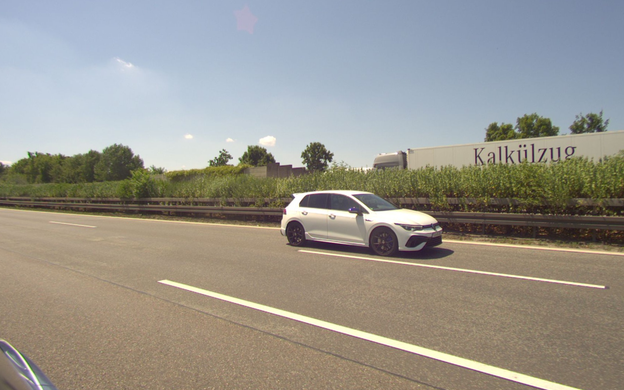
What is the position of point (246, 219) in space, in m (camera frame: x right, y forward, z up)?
(-1.94, 10.98, -0.71)

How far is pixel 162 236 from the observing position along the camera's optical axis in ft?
41.5

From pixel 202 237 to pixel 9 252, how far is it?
4712 mm

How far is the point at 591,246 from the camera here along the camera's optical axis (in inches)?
329

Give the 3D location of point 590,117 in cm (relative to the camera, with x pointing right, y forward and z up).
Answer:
(2050, 2648, 554)

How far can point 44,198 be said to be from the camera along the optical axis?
34905mm

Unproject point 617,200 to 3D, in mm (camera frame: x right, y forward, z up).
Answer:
(7375, 8734, -116)

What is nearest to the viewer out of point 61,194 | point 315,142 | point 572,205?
point 572,205

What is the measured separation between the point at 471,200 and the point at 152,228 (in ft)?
41.5

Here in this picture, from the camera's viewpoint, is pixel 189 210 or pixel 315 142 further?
pixel 315 142

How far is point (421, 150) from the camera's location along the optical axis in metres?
23.6

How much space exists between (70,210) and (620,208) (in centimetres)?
3571

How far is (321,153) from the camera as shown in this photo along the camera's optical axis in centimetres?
4795

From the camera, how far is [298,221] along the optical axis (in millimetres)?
9618

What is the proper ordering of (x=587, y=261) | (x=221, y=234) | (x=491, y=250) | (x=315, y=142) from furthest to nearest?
(x=315, y=142), (x=221, y=234), (x=491, y=250), (x=587, y=261)

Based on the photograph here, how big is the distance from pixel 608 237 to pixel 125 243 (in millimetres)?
12919

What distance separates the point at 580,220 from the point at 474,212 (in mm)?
2502

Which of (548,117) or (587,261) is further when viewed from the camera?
(548,117)

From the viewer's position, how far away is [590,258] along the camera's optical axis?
23.1ft

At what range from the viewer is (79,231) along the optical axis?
14.8 meters

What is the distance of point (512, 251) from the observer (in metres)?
8.08

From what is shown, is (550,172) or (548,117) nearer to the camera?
(550,172)

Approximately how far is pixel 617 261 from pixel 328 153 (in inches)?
1667
